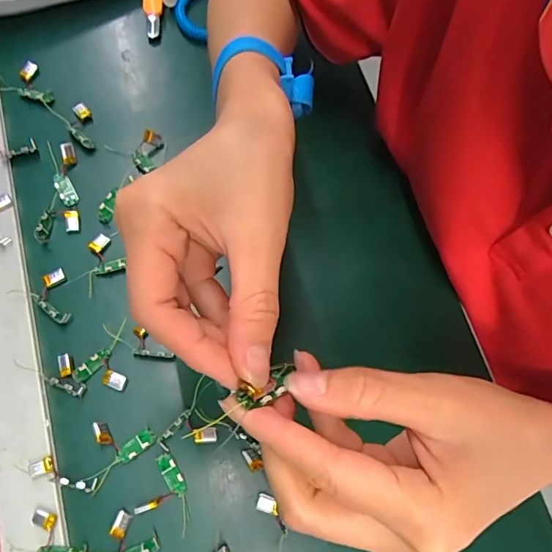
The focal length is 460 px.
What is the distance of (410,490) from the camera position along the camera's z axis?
154mm

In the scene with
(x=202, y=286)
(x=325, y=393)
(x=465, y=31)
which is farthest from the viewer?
(x=465, y=31)

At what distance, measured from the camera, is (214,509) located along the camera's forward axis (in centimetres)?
27.9

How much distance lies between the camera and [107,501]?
27.7 cm

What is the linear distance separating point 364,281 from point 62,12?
34.5 cm

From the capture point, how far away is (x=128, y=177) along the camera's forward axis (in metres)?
0.346

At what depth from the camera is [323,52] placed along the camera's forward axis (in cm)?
33.9

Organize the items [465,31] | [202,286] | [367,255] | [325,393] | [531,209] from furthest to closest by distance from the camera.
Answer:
[367,255], [531,209], [465,31], [202,286], [325,393]

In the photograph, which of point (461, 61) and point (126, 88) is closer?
point (461, 61)

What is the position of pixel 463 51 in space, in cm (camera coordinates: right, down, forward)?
(9.8, -11.8, 26.2)

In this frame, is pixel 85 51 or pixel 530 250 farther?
pixel 85 51

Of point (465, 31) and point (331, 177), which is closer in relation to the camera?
point (465, 31)

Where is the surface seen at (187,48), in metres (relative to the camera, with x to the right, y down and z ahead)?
(-0.079, -0.197, 0.411)

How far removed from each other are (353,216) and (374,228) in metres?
0.018

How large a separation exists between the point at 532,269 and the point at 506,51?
0.130m

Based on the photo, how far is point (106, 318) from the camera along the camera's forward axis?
327 millimetres

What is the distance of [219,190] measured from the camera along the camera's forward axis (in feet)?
0.584

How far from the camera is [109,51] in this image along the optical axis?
40.1 centimetres

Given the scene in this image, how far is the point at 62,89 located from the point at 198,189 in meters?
0.272

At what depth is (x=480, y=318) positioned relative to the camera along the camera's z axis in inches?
13.42

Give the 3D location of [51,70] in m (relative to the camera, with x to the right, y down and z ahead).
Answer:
(-0.188, -0.171, 0.384)

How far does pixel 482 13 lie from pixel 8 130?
0.321m

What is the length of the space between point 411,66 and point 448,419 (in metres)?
0.222
